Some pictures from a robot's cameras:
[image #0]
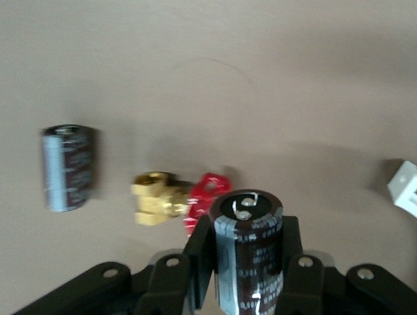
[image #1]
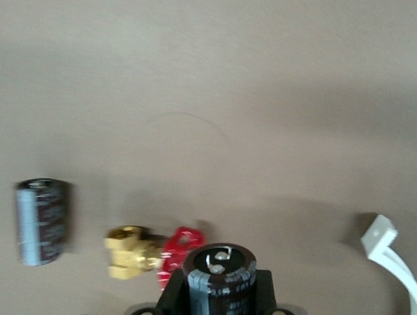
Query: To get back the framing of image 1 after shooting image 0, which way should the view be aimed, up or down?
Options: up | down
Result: up
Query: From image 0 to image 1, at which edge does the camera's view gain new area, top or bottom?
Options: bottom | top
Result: top
